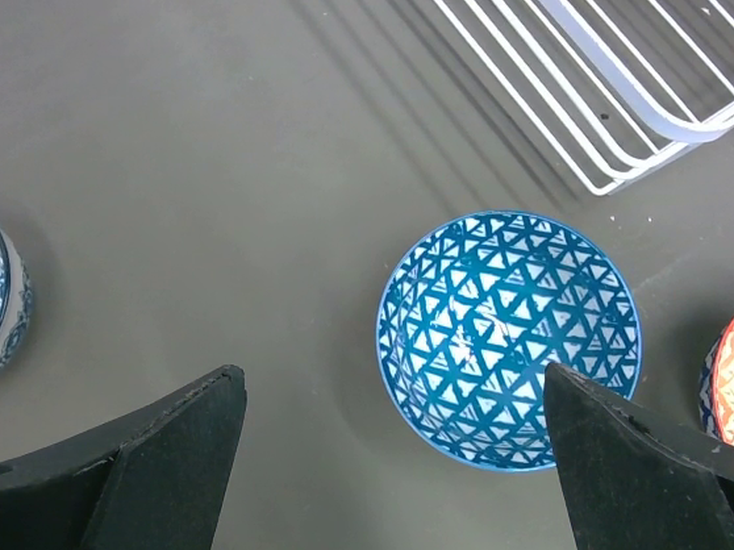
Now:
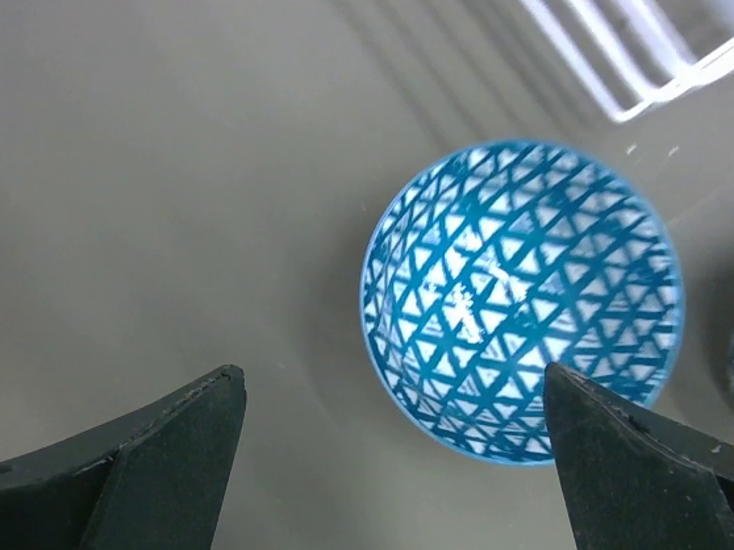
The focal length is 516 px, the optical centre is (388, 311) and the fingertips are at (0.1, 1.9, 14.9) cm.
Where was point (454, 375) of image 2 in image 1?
[457, 403]
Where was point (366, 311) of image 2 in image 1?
[381, 341]
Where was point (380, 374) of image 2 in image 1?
[390, 392]
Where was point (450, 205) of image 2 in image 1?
[454, 262]
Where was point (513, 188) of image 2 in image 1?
[505, 249]
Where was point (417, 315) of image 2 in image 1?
[427, 351]
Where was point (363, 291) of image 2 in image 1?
[379, 326]
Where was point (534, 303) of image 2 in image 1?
[527, 344]
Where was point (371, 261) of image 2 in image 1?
[386, 302]
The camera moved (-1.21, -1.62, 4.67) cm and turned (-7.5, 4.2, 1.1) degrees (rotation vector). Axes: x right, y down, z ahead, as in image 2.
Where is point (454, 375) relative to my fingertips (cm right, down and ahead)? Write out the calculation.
Same point in image 1: (457, 403)
Lens distortion: small
Without the rotation = (457, 403) rotated by (7.5, -4.2, -1.1) degrees = (419, 333)
Disparity in y = 333 - 375 = -42 px
Pixels from centre = 333 - 311 = 22 px
Depth = (focal length * move down - pixels from centre * move ahead) / disparity = (516 * (-1.62) - 22 * 4.67) / (-42) = (-835.92 - 102.74) / (-42) = -938.66 / (-42) = 22.3 cm
Right of the camera = (x - centre x) * depth / focal length = (454 - 388) * 22.3 / 516 = 2.9 cm
Down from the camera = (y - centre y) * depth / focal length = (375 - 311) * 22.3 / 516 = 2.8 cm
From the fingertips = (right, down, depth) - fingertips = (2.9, 2.8, 22.3) - (0.1, 1.9, 14.9) = (2.8, 0.9, 7.4) cm
Between the fingers? no
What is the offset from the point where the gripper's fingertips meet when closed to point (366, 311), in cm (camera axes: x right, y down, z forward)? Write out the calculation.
Same point in image 1: (381, 341)
Lens distortion: small
Without the rotation = (381, 341) rotated by (7.5, -4.2, -1.1) degrees = (343, 274)
Disparity in y = 274 - 311 = -37 px
Pixels from centre = 274 - 311 = -37 px
Depth = (focal length * move down - pixels from centre * move ahead) / disparity = (516 * (-1.62) - (-37) * 4.67) / (-37) = (-835.92 - (-172.79)) / (-37) = -663.13 / (-37) = 17.9 cm
Right of the camera = (x - centre x) * depth / focal length = (366 - 388) * 17.9 / 516 = -0.8 cm
Down from the camera = (y - centre y) * depth / focal length = (311 - 311) * 17.9 / 516 = 0.0 cm
From the fingertips = (right, down, depth) - fingertips = (-0.8, 0.0, 17.9) - (0.1, 1.9, 14.9) = (-0.9, -1.9, 3.0) cm
Between the fingers? no
